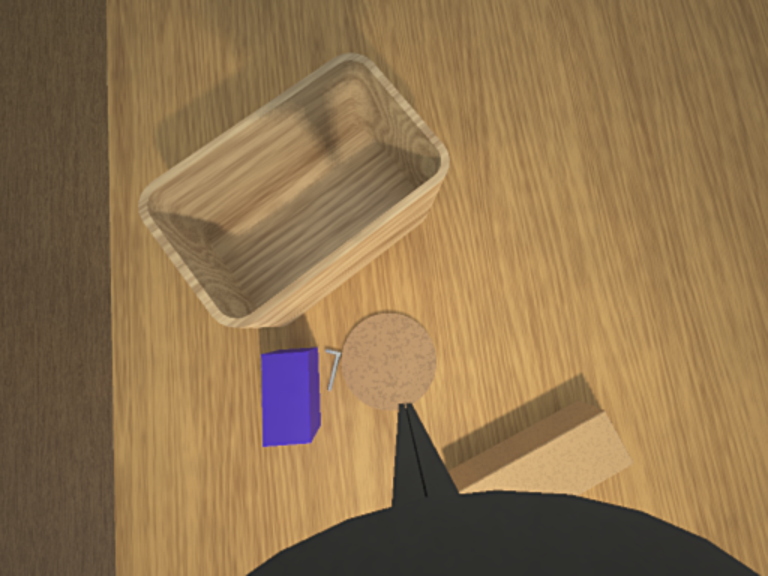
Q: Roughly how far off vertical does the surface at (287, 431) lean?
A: 90 deg
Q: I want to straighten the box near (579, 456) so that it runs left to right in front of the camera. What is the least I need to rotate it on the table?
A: 26 deg
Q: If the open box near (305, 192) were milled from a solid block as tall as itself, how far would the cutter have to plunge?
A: 84 millimeters
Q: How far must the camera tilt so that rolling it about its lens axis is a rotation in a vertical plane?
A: 83 deg
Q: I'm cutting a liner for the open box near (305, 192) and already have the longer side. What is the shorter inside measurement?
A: 118 millimeters
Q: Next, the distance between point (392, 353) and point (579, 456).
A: 182 millimeters
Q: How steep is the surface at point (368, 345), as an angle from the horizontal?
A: 0 deg
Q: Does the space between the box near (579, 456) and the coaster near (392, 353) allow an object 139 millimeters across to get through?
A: nope
